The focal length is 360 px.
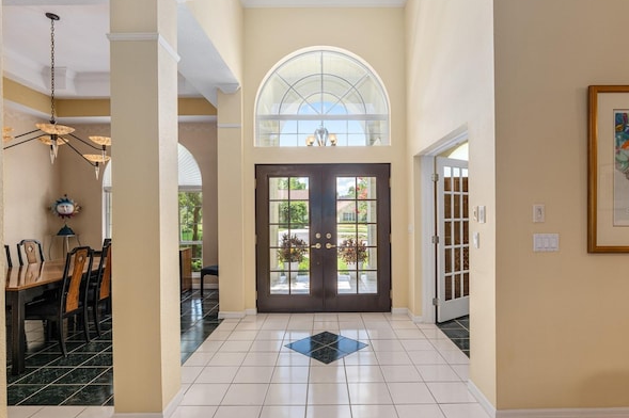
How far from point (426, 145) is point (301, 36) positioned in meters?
2.32

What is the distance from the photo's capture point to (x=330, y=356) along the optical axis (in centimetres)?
345

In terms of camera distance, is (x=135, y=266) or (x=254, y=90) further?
(x=254, y=90)

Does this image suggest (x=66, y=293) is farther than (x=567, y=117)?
Yes

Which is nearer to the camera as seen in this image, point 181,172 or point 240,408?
point 240,408

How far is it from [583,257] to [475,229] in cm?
69

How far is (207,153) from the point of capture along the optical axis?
22.0ft

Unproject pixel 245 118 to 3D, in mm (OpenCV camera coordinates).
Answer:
(-930, -1213, 4858)

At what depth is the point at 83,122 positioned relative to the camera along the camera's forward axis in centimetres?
664

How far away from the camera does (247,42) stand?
15.9 ft

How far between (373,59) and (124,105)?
350 centimetres

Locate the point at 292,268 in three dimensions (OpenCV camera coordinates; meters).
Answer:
(-0.31, 0.81, 4.94)

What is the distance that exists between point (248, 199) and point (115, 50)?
270cm

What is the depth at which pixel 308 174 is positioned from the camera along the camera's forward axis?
489cm

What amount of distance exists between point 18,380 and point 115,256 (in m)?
1.80

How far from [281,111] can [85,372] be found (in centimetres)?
371

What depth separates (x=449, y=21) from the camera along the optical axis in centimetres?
322

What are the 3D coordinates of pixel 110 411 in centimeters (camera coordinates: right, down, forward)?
(-145, 144, 258)

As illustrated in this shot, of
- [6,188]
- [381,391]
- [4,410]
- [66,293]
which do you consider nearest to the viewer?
[4,410]

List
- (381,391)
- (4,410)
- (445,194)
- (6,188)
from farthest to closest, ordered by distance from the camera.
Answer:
1. (6,188)
2. (445,194)
3. (381,391)
4. (4,410)

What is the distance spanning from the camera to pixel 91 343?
12.8ft

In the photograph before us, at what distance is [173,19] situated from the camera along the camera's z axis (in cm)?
262

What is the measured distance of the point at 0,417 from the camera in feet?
3.08
